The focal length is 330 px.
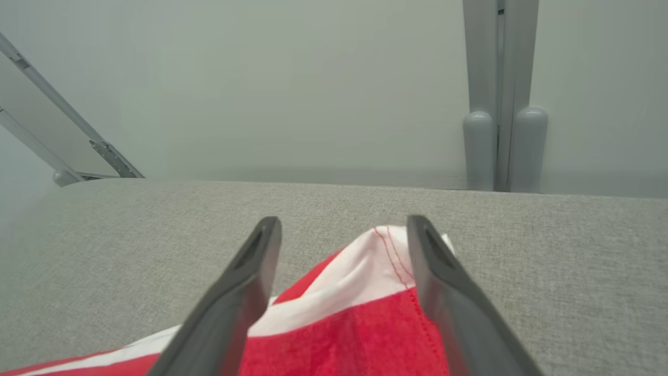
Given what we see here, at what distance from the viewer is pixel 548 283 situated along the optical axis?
0.157m

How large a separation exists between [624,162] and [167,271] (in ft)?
1.687

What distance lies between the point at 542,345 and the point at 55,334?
0.295m

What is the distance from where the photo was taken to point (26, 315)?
0.235 meters

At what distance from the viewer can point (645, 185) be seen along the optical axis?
0.401 metres

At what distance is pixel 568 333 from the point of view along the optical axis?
0.137 metres

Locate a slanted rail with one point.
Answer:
(18, 128)

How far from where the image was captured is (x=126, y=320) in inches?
8.04

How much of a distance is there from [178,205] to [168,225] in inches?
1.04

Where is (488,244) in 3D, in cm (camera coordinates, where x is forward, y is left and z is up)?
(18.4, -8.8, -3.2)

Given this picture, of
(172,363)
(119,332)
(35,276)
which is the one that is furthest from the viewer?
(35,276)

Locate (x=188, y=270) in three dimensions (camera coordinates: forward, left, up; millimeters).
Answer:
(223, 101, -58)

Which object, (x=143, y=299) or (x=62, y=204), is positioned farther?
(x=62, y=204)

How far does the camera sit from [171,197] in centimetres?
30.6

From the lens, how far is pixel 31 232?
0.329 m

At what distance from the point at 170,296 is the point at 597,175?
50.6cm

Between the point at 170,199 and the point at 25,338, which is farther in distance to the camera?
the point at 170,199

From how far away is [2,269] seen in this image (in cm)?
29.4
